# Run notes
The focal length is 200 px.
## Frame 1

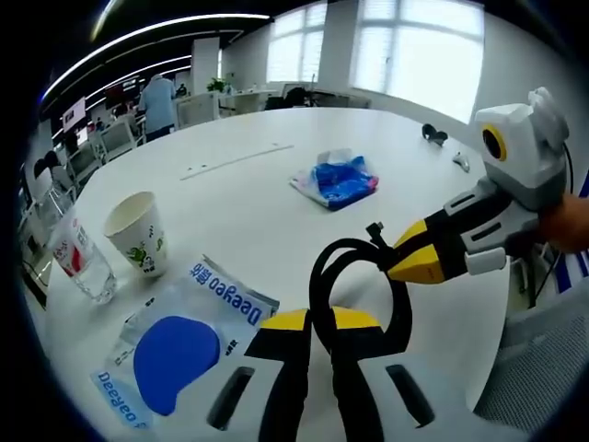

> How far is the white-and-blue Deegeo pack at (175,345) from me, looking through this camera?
Close to 11.3 cm.
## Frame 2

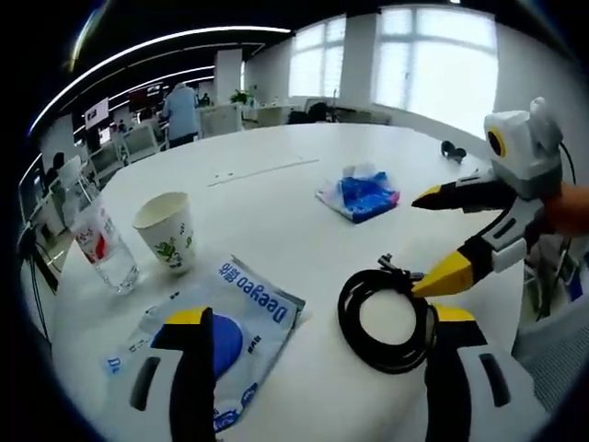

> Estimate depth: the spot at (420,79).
Its depth is about 160.8 cm.
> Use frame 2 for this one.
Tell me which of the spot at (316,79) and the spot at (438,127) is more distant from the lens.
The more distant is the spot at (316,79).
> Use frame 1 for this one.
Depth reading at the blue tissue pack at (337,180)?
The blue tissue pack at (337,180) sits about 31.7 cm away.
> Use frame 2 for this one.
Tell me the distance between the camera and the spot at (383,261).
Approximately 21.4 cm.
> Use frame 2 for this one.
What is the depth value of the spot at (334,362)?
About 13.8 cm from the camera.
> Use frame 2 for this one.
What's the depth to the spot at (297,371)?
The depth is 12.9 cm.
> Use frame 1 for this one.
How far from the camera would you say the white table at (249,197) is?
Somewhere near 29.5 cm.
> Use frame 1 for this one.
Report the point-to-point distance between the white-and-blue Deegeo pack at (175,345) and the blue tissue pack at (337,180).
I get 31.6 cm.
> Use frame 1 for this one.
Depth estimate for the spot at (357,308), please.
17.6 cm, roughly.
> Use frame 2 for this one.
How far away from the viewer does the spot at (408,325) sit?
Its depth is about 16.4 cm.
